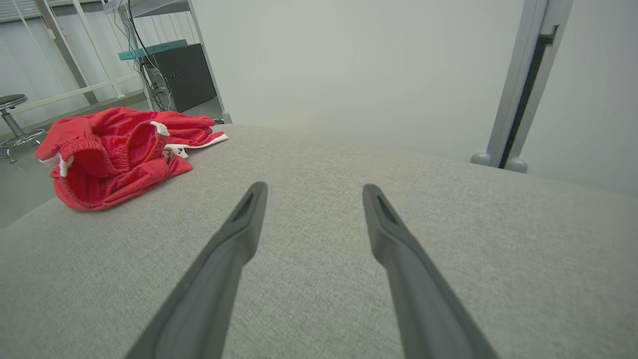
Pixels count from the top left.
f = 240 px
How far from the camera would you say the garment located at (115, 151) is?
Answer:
~32.9 centimeters.
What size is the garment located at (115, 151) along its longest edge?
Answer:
~24.3 centimeters.
